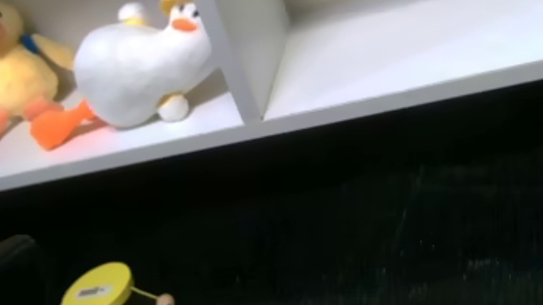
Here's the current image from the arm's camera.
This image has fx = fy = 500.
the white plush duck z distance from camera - 342 mm
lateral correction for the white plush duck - left
